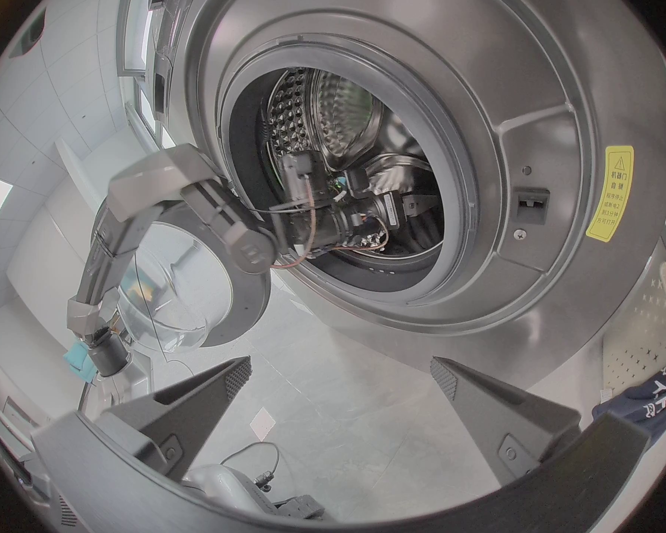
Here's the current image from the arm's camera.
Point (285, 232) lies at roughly 8.8in from the camera.
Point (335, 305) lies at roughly 15.6in from the camera.
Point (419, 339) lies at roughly 11.0in from the camera.
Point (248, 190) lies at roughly 10.9in from the camera.
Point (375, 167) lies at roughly 16.9in from the camera.
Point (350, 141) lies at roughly 16.3in from the camera.
